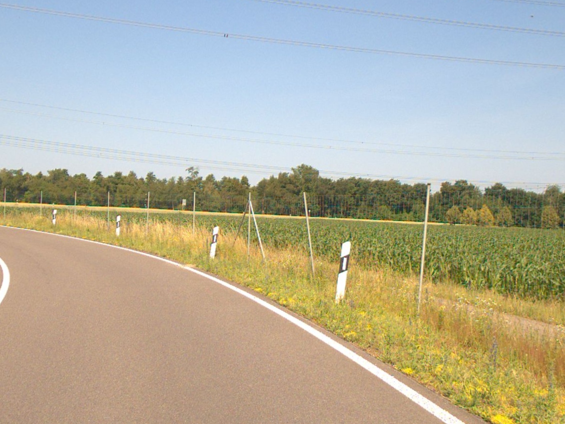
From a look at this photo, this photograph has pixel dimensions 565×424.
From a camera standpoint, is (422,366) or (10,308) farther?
(10,308)

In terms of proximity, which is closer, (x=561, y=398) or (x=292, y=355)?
(x=561, y=398)

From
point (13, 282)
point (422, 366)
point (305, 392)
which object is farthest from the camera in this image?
point (13, 282)

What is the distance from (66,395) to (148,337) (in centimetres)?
312

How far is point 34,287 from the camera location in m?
16.0

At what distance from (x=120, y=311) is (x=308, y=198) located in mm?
5727

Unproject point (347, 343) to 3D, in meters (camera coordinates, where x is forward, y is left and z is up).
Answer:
(9.31, -0.73, -1.43)

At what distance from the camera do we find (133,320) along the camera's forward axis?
11.2 meters

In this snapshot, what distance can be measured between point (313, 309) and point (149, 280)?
646cm

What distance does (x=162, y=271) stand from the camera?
19.2 meters

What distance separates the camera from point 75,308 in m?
12.6

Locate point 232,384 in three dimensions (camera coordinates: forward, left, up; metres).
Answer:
(7.19, 0.44, -1.46)

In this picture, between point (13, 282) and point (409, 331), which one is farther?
point (13, 282)

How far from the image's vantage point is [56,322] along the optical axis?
1109 centimetres

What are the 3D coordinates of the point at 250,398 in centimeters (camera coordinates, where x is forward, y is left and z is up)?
(666, 27, -146)

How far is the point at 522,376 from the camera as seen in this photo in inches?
302

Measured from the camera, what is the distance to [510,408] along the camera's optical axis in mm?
6070

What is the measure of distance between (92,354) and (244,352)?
5.46 ft

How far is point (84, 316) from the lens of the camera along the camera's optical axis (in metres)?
11.6

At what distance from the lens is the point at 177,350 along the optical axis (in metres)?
8.80

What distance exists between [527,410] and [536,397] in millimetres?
481

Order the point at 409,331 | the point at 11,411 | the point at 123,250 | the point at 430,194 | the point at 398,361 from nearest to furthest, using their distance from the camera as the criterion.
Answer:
the point at 11,411 → the point at 398,361 → the point at 409,331 → the point at 430,194 → the point at 123,250

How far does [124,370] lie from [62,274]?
11.5 meters
